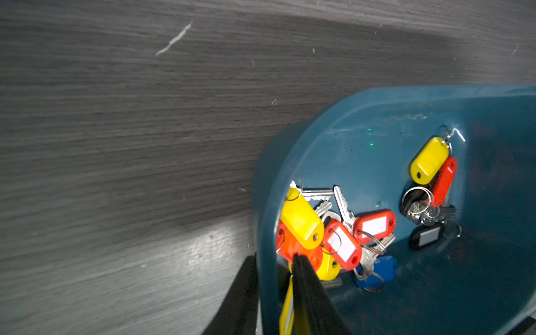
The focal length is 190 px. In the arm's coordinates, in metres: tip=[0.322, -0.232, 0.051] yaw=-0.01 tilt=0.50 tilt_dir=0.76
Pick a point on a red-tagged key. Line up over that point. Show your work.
Red-tagged key: pixel (341, 244)
Spot straight below the gripper: (252, 235)
Gap right in the picture ~ 0.059 m
Gap up in the picture ~ -0.008 m
Picture right, in the arm's axes = (cos(yaw), sin(yaw)) = (cos(-0.01), sin(-0.01)) = (1.000, -0.010)
Picture up, in the arm's axes = (-sin(yaw), cos(yaw)) = (0.010, 1.000)
Move = gap right * picture right + gap up * picture up = 0.059 * (1.000, -0.010) + (-0.008) * (0.010, 1.000) = (0.059, -0.009) m
Goal = tip + move = (0.322, -0.232) + (0.059, -0.009) = (0.381, -0.241) m
Distance to move = sqrt(0.059**2 + (-0.009)**2) = 0.060 m
Lined up to begin with (within 0.02 m)? 0.060 >= 0.02, so no
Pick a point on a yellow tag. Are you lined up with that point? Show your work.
Yellow tag: pixel (427, 164)
Spot straight below the gripper: (252, 235)
Gap right in the picture ~ 0.147 m
Gap up in the picture ~ 0.039 m
Picture right, in the arm's axes = (cos(yaw), sin(yaw)) = (cos(-0.01), sin(-0.01)) = (1.000, -0.010)
Picture up, in the arm's axes = (-sin(yaw), cos(yaw)) = (0.010, 1.000)
Move = gap right * picture right + gap up * picture up = 0.147 * (1.000, -0.010) + 0.039 * (0.010, 1.000) = (0.147, 0.038) m
Goal = tip + move = (0.322, -0.232) + (0.147, 0.038) = (0.469, -0.194) m
Distance to move = sqrt(0.147**2 + 0.038**2) = 0.152 m
Lined up (within 0.02 m)? 0.152 >= 0.02, so no
